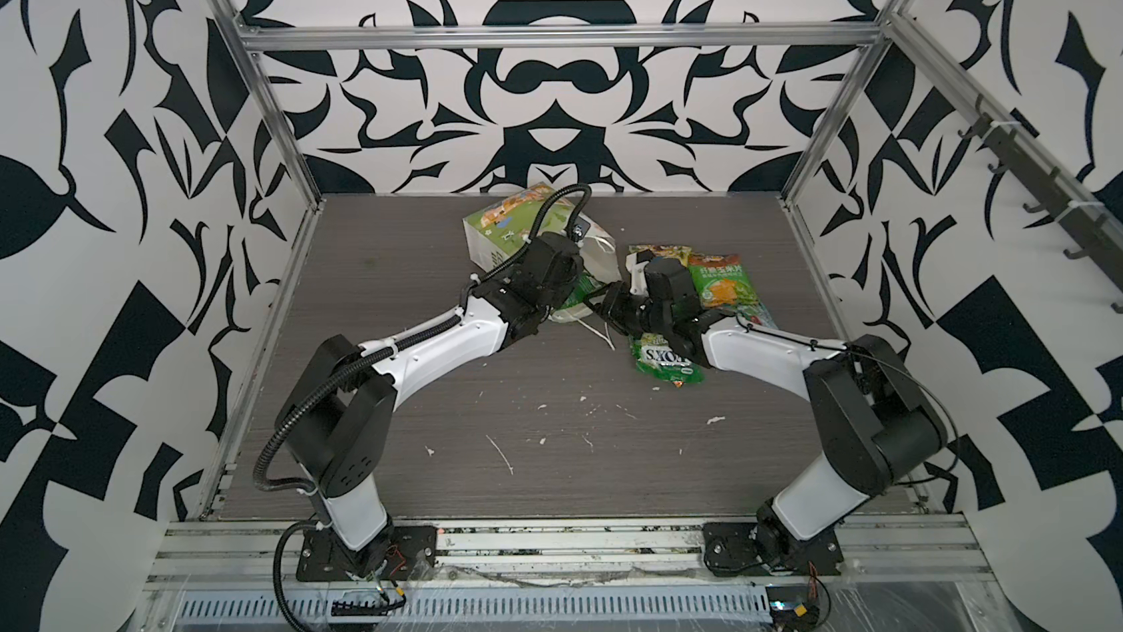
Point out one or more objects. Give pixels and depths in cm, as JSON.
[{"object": "aluminium base rail", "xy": [920, 550], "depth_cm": 76.9}]
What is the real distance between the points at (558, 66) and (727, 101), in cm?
37.5
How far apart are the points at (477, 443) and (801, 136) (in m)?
0.967
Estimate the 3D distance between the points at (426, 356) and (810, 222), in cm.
106.6
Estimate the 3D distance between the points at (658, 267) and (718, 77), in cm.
52.1
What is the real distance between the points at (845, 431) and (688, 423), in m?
0.436
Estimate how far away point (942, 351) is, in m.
0.771
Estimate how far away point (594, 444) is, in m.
0.862
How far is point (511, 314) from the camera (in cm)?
61.2
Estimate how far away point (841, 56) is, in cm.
100.2
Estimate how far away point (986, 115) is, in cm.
71.1
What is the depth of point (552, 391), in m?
0.924
